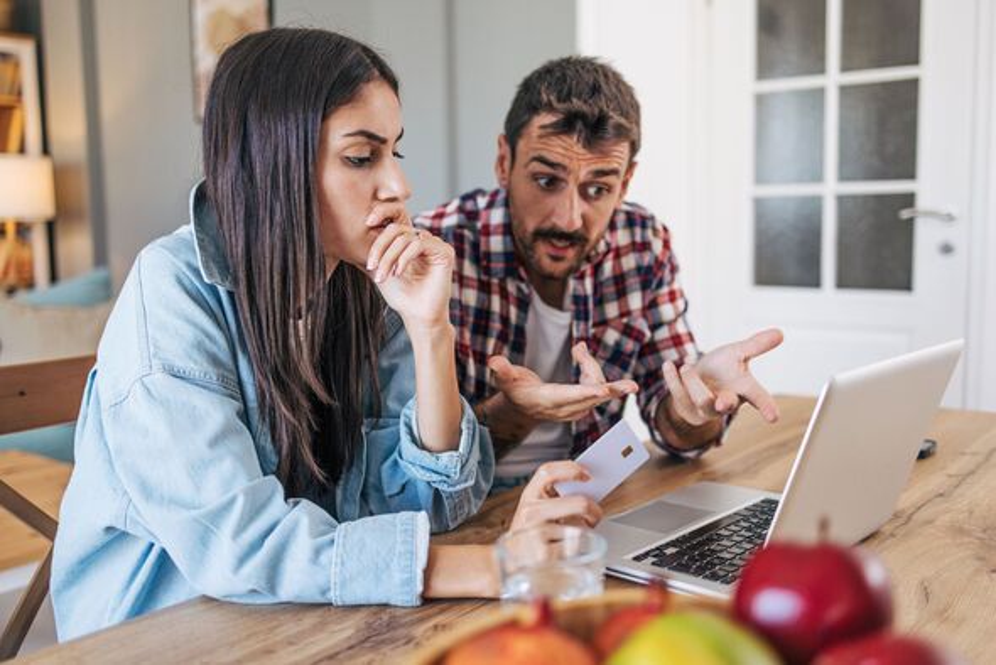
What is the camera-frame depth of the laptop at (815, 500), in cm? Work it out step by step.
Edges: (607, 572), (963, 348)
Physical span across the line of sight ~ 41.4 cm
Apparent span = sqrt((963 - 607)**2 + (572 - 348)**2) = 421 px
Focal length ~ 980 px
Distance = focal length * physical span / apparent span = 980 * 41.4 / 421 = 96.4 cm
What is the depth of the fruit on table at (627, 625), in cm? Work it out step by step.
Edges: (594, 649), (667, 587)
Physical span across the line of sight ~ 4.0 cm
Apparent span = sqrt((667 - 594)**2 + (649 - 587)**2) = 96 px
Distance = focal length * physical span / apparent span = 980 * 4.0 / 96 = 40.8 cm
